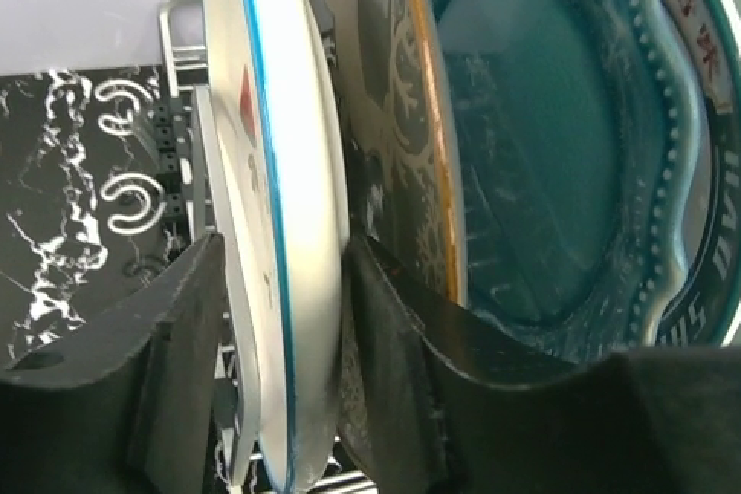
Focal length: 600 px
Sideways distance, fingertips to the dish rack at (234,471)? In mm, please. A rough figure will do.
26 millimeters to the left
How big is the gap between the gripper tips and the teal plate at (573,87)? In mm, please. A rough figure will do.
98 millimeters
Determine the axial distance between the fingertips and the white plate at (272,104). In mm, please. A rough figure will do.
8 millimeters
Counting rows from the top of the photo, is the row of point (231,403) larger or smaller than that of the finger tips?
larger
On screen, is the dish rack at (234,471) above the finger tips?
no
